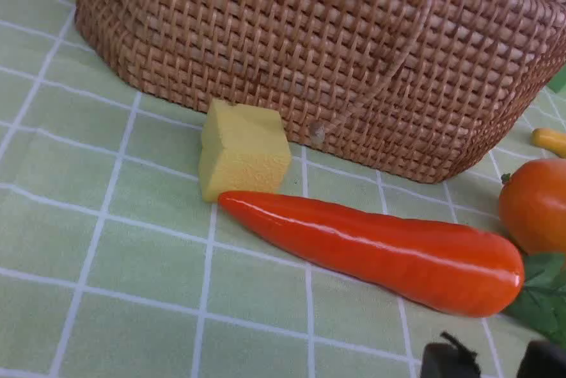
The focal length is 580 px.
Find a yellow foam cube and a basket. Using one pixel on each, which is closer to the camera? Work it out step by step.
Yellow foam cube: pixel (245, 145), depth ≈ 25.6 cm
Basket: pixel (401, 82), depth ≈ 29.0 cm
Compare the depths: 25.6 < 29.0
Answer: yellow foam cube
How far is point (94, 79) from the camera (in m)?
0.304
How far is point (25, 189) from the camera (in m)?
0.240
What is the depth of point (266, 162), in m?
0.259
